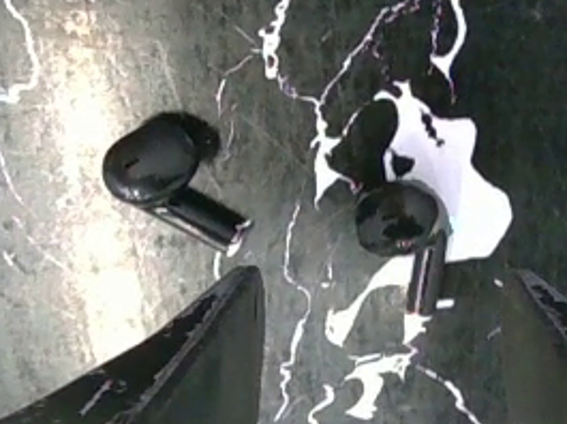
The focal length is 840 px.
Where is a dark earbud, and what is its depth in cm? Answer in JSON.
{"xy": [150, 165], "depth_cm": 16.1}
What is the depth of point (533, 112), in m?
0.163
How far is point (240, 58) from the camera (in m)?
0.163
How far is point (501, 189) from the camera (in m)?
0.168
